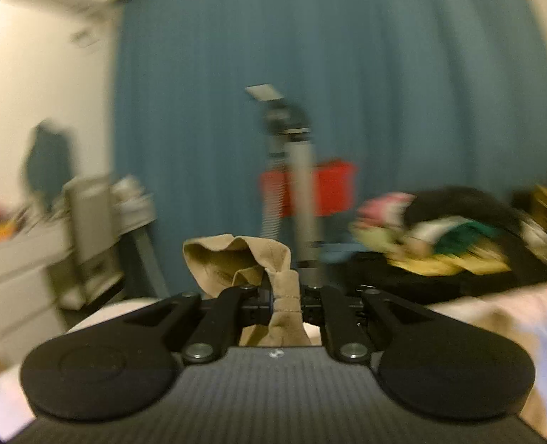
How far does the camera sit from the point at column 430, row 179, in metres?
Close to 1.081 m.
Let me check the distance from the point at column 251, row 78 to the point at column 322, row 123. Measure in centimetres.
Just about 44.5 cm.
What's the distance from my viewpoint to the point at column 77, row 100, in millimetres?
It's about 1239 mm away.
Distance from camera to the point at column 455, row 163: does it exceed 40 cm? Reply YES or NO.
YES
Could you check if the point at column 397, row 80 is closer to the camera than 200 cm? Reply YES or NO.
YES
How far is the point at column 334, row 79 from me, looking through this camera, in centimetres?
The camera is 110.4 cm from the point at column 334, row 79.
